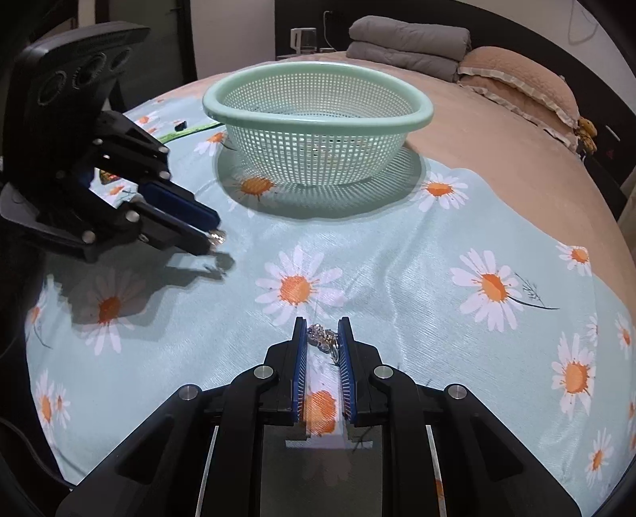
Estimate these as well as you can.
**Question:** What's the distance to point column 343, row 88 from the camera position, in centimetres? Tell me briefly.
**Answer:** Estimated at 25.6 cm.

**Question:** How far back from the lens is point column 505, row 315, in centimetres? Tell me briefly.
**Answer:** Maybe 12.1 cm.

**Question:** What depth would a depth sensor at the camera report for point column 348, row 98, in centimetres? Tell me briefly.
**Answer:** Looks like 26.4 cm.

